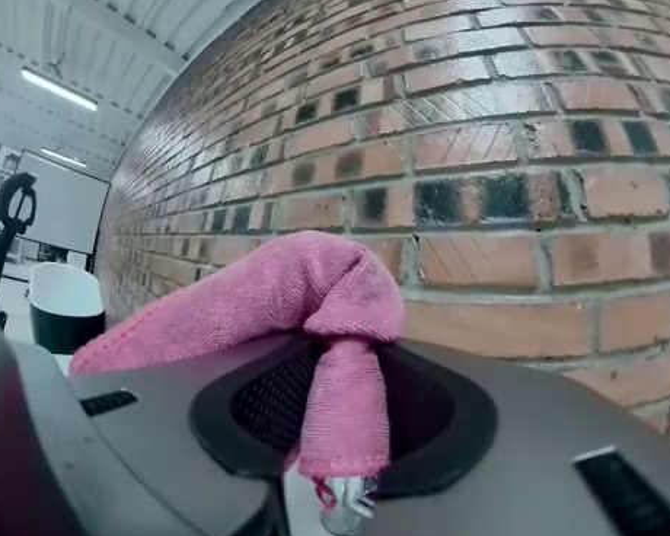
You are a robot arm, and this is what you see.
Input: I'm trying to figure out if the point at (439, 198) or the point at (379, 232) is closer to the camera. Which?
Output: The point at (439, 198)
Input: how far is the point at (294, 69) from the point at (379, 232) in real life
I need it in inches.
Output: 16.6 inches
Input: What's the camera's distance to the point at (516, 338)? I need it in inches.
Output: 6.4 inches
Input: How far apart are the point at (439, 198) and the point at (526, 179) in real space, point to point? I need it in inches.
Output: 3.6 inches
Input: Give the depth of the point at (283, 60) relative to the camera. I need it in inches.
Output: 14.9 inches
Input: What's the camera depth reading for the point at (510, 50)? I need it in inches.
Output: 5.7 inches
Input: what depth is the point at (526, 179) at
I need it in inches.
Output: 6.2 inches
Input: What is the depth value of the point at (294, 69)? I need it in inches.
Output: 13.8 inches
